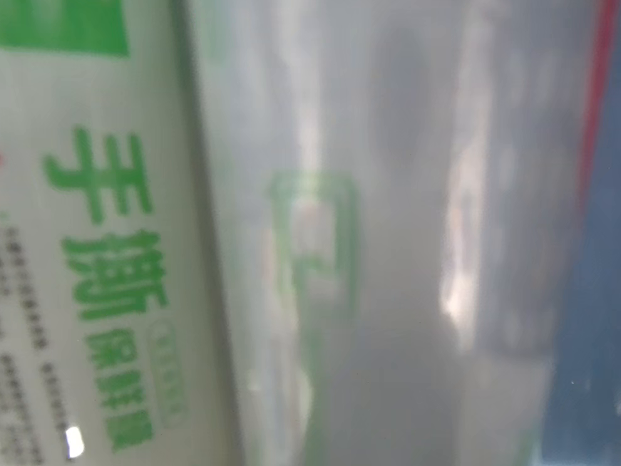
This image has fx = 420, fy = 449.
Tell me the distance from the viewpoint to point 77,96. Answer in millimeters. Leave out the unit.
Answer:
67
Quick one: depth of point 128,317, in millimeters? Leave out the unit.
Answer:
77
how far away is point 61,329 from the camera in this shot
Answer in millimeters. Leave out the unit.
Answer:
74
